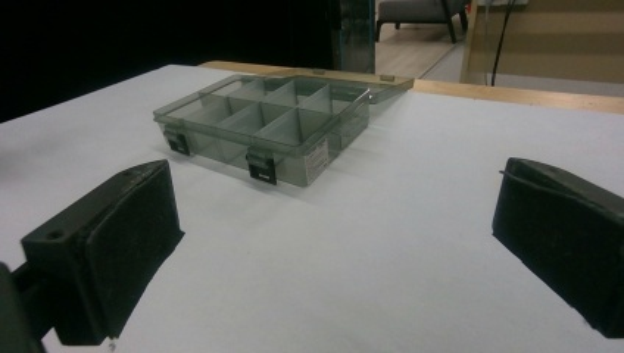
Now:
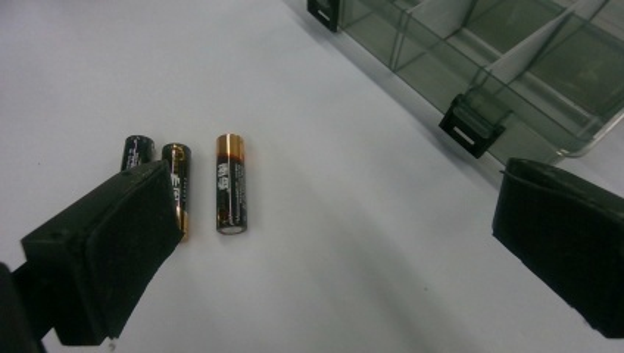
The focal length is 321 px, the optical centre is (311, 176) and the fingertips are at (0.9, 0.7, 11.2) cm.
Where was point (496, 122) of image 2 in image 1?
[265, 157]
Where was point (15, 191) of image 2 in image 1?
out of view
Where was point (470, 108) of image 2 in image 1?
[253, 157]
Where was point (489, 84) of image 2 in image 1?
[255, 141]
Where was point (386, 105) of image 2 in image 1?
[222, 179]
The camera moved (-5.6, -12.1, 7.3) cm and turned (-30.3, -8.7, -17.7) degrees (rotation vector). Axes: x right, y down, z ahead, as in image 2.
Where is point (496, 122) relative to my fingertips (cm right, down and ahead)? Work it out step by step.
Same point in image 1: (265, 157)
Lens distortion: small
With the camera's turn undone = (265, 157) rotated by (30.3, 8.7, 17.7) degrees = (350, -43)
Parallax in y = -43 - 122 = -165 px
Pixels from centre = -43 - 176 = -219 px
Depth = (focal length * move down - pixels from centre * move ahead) / parallax = (321 * (-12.1) - (-219) * 7.3) / (-165) = (-3884.1 - (-1598.7)) / (-165) = -2285.4 / (-165) = 13.9 cm
Right of the camera = (x - centre x) * depth / focal length = (496 - 311) * 13.9 / 321 = 8.0 cm
Down from the camera = (y - centre y) * depth / focal length = (122 - 176) * 13.9 / 321 = -2.3 cm
From the fingertips = (right, down, depth) - fingertips = (8.0, -2.3, 13.9) - (0.9, 0.7, 11.2) = (7.1, -3.0, 2.7) cm
Would closing now pinch that exact spot? no
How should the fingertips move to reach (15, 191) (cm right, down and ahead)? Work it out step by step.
Same point in image 1: out of view, so can't triangulate
Depth by eye: about 16.5 cm
Right of the camera: about -15.4 cm
Down from the camera: about 0.8 cm
From the fingertips = (right, down, depth) - fingertips = (-15.4, 0.8, 16.5) - (0.9, 0.7, 11.2) = (-16.3, 0.1, 5.3) cm
Would closing now pinch that exact spot? no
